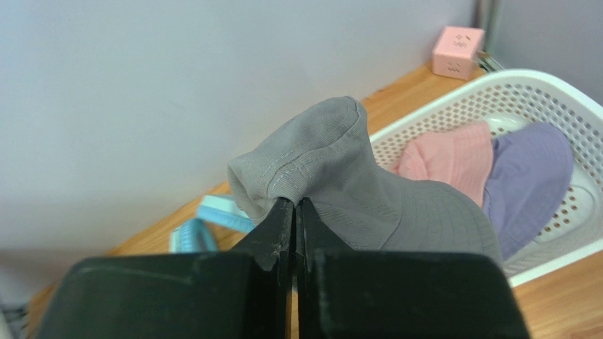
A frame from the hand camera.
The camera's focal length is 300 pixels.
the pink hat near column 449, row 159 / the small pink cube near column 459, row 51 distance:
0.196 m
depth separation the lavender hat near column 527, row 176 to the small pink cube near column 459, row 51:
0.099 m
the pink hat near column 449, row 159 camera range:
0.417 m
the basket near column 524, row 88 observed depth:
0.395 m
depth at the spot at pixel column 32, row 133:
0.399 m
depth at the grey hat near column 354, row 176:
0.157 m
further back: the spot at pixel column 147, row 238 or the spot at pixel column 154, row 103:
the spot at pixel column 147, row 238
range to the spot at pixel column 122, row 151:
0.476 m
